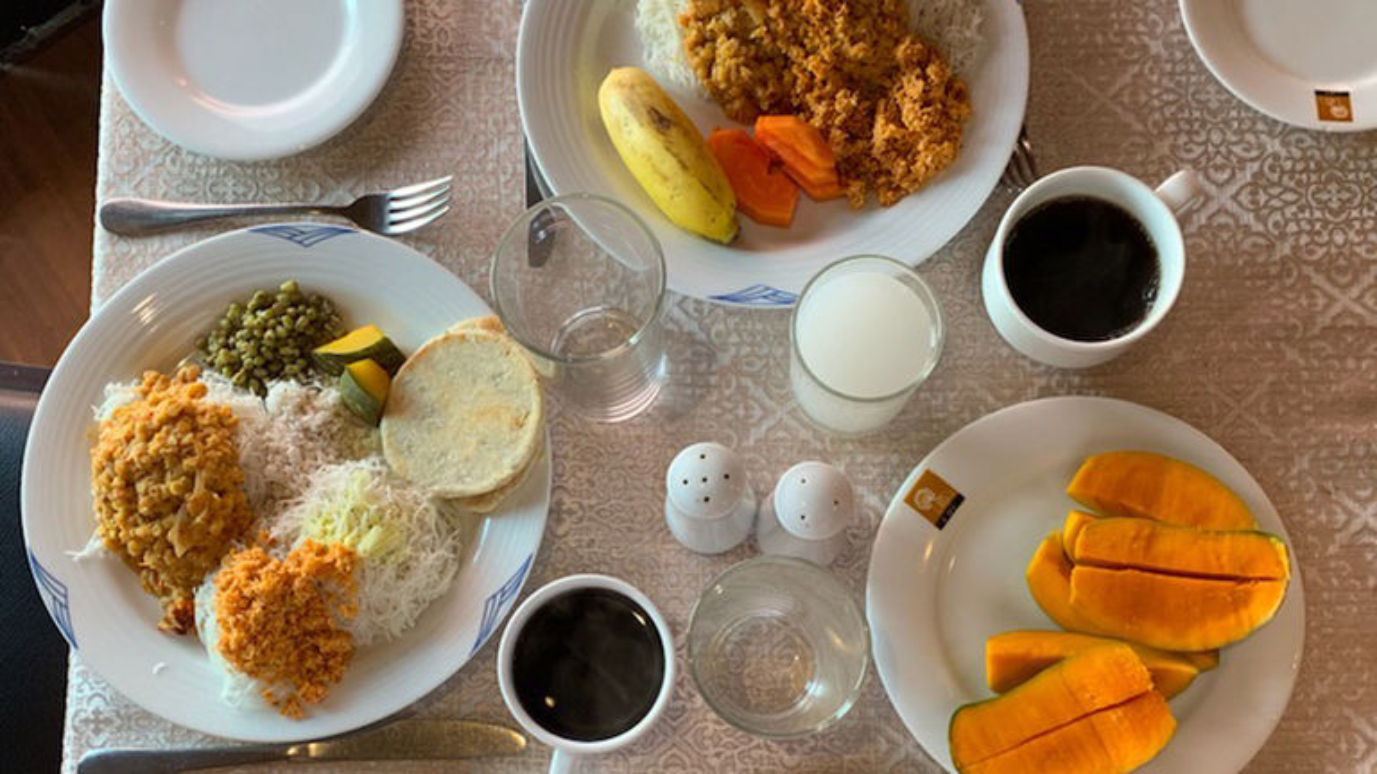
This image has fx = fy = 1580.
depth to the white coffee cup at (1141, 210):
745mm
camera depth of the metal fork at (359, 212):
803mm
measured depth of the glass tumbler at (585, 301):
782mm
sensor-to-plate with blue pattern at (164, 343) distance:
777mm
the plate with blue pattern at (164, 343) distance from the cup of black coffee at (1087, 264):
451mm
